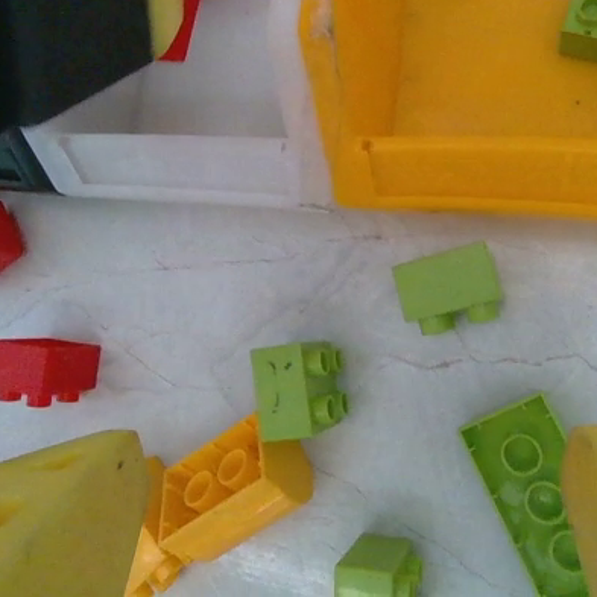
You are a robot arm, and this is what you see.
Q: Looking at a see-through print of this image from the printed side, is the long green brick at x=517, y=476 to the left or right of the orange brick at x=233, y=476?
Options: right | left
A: right
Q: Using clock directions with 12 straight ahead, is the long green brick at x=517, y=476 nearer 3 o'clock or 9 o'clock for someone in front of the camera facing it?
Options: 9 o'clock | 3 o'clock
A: 9 o'clock
